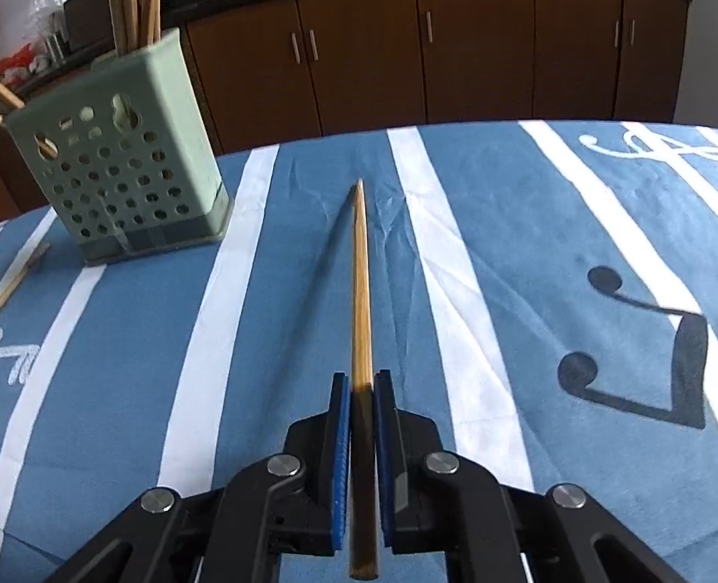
What's the z-distance of the point at (x=380, y=2) from the camera? Around 1.046 m
What's the z-distance of the point at (x=388, y=136) from the camera? Around 0.353 m
What's the z-distance of the point at (x=369, y=22) from the camera? Around 1.091 m
What's the z-distance of the point at (x=357, y=199) from the camera? Around 0.271 m
What's the z-distance of the point at (x=292, y=556) from the camera? Around 0.129 m
What's the z-distance of the point at (x=513, y=344) from the camera? Around 0.183 m
